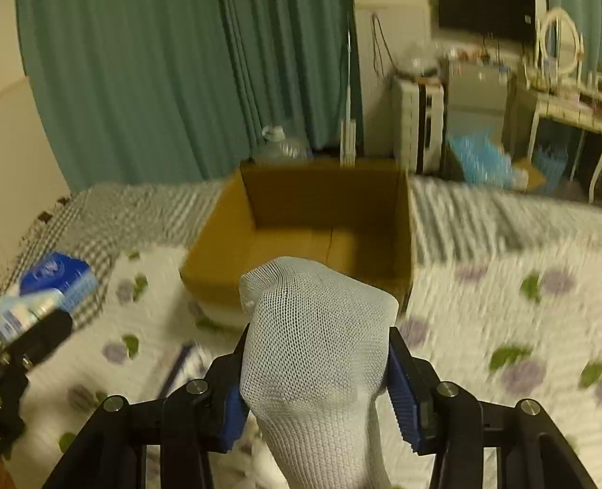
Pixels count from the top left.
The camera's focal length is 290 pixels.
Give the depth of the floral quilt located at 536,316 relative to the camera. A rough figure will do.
approx. 24 cm
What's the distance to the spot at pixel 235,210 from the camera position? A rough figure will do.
approx. 37 cm
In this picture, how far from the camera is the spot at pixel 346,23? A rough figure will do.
approx. 157 cm
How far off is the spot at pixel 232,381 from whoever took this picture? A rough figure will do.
approx. 8 cm
